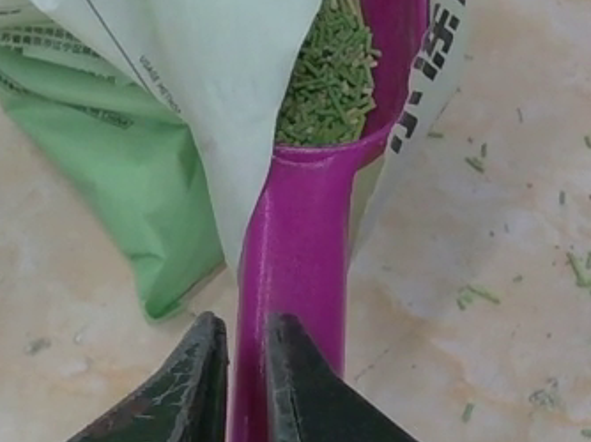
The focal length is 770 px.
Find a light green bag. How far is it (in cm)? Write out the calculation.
Pixel: (114, 138)
Opposite edges: (32, 27), (205, 276)
Size in the image = sqrt((205 - 32)^2 + (276 - 27)^2) = 303 px
Physical size: about 10.0 cm
Distance = focal length * physical size / size in the image = 770 * 10.0 / 303 = 25.4 cm
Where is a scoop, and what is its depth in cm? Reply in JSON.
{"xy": [296, 253], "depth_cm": 15.5}
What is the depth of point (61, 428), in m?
0.250
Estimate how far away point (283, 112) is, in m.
0.165
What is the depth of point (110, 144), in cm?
26.8
